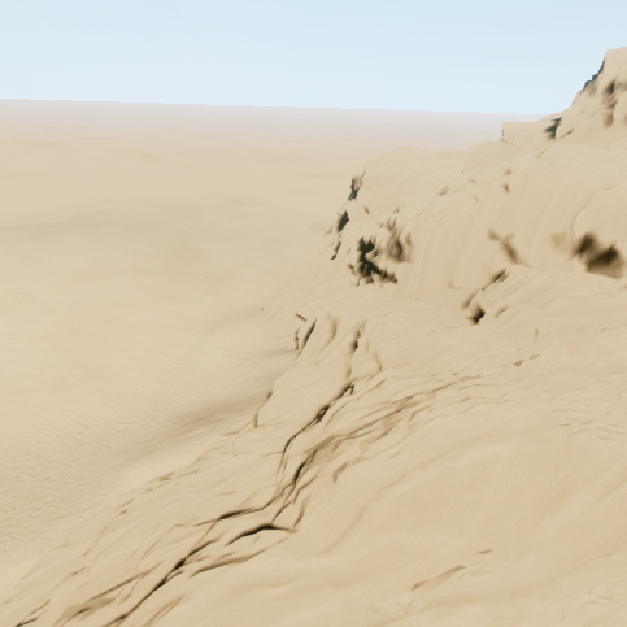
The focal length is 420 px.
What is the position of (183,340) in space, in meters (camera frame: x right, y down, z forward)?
(-12.01, 2.53, 37.72)

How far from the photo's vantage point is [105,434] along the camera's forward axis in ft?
91.7

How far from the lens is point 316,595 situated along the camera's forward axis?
37.8ft

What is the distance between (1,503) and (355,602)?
73.2 feet

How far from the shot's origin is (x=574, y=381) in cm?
1791

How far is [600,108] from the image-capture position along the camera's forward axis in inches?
1285

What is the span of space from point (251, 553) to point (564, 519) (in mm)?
9517

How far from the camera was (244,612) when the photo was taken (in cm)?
1121

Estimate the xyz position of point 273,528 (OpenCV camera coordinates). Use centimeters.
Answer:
(-136, 715, 1362)

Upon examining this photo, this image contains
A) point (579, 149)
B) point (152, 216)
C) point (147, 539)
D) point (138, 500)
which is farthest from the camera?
point (152, 216)

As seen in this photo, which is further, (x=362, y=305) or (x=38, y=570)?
(x=362, y=305)

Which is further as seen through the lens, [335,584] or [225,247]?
[225,247]

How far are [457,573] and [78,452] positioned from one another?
24.2 meters

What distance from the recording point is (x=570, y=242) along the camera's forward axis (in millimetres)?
24548

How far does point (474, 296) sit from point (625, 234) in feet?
26.5

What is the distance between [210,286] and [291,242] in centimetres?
2437

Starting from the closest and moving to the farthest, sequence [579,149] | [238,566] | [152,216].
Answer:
1. [238,566]
2. [579,149]
3. [152,216]

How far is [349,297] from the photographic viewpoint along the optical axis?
31.8 metres

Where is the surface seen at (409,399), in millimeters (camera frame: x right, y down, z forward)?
(3510, 3174, 15440)

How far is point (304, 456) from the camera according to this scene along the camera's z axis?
16524 millimetres

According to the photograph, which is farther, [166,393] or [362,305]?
[166,393]

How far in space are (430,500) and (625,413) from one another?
9674mm

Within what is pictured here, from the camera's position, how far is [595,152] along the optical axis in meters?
26.2
